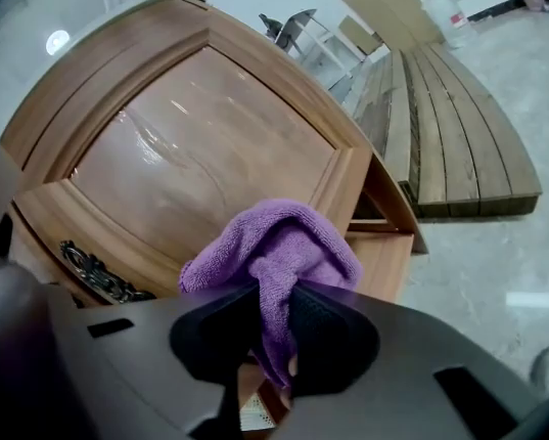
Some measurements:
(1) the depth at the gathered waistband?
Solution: no gathered waistband in this image
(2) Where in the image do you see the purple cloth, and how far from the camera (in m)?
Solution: (278, 247), 0.100 metres
